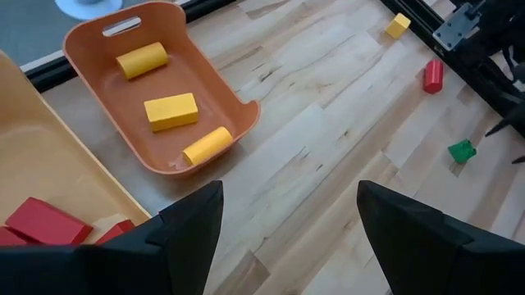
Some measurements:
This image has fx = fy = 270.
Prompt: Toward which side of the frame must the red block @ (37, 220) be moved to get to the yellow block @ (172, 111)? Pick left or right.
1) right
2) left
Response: 1

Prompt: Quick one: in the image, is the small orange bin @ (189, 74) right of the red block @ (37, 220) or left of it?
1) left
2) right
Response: 2

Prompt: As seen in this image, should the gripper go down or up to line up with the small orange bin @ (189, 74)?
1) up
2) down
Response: 1

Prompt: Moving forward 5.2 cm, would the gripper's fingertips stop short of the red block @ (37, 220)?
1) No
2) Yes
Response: 2

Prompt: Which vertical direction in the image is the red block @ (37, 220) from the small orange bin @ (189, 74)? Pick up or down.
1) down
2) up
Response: 1

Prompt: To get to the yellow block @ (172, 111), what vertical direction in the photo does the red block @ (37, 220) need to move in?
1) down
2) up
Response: 2

